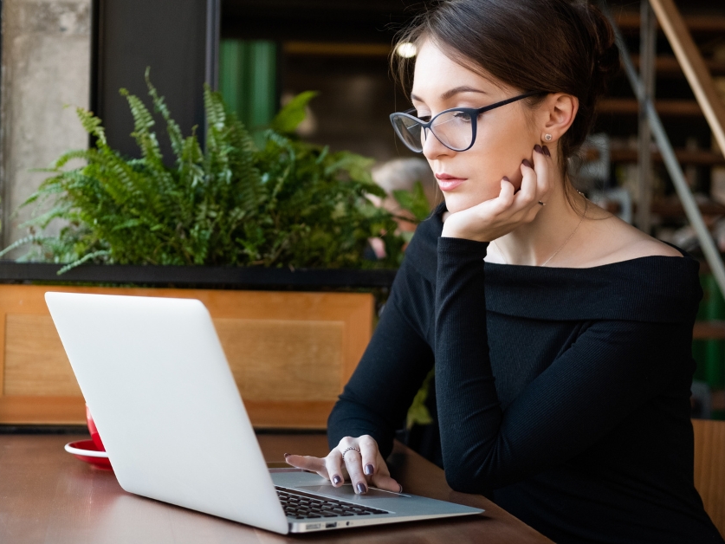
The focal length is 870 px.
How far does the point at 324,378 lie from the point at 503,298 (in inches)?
16.2

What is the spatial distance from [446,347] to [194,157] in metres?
0.67

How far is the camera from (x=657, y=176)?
20.2 ft

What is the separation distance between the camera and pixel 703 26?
4411 millimetres

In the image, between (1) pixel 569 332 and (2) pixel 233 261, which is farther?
(2) pixel 233 261

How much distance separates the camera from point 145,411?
95 centimetres

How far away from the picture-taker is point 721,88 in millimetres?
7047

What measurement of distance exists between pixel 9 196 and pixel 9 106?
0.19 m

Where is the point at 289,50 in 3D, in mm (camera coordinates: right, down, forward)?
(-592, -1799, 7075)

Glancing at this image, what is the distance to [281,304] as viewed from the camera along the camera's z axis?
162 centimetres

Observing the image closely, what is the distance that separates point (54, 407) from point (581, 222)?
97 cm

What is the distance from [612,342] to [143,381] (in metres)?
0.64

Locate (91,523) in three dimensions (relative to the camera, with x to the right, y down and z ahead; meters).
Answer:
(-0.29, 0.27, 0.93)

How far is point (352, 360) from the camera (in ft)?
5.40

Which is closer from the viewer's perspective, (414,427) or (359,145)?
(414,427)

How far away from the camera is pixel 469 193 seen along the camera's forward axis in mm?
1307

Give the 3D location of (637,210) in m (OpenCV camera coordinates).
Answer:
(1.17, -0.26, 3.76)

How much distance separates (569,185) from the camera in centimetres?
148

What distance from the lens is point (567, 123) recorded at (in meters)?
1.35

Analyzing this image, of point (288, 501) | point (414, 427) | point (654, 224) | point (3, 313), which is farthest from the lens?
point (654, 224)

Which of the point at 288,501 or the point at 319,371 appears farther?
the point at 319,371

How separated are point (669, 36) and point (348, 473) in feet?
9.59

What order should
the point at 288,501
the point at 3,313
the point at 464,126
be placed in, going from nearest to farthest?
1. the point at 288,501
2. the point at 464,126
3. the point at 3,313
